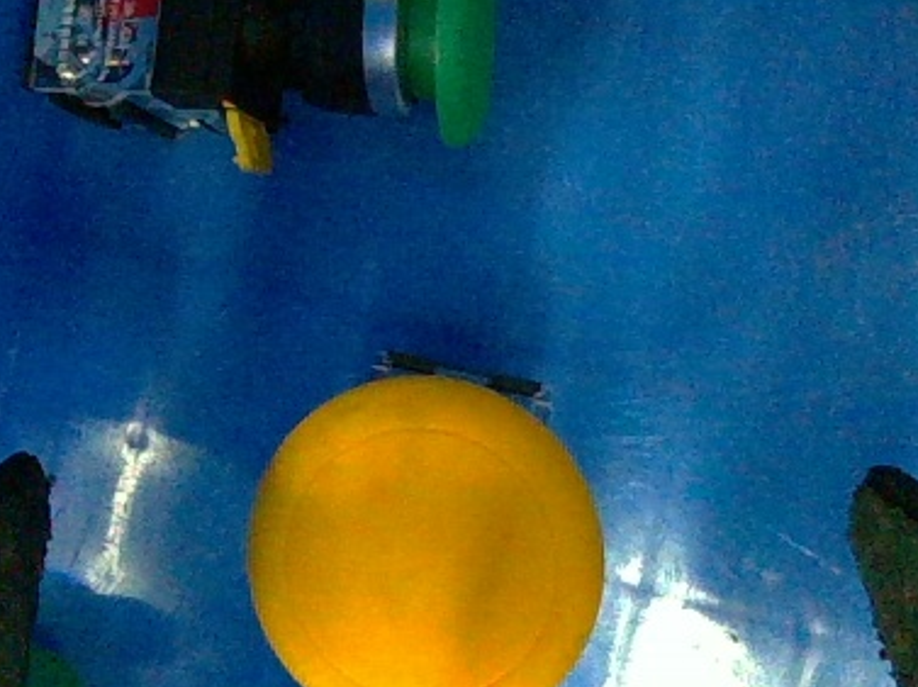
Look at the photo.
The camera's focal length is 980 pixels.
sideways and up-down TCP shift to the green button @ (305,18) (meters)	left 0.015 and up 0.029
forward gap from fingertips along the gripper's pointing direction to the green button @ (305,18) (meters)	0.073
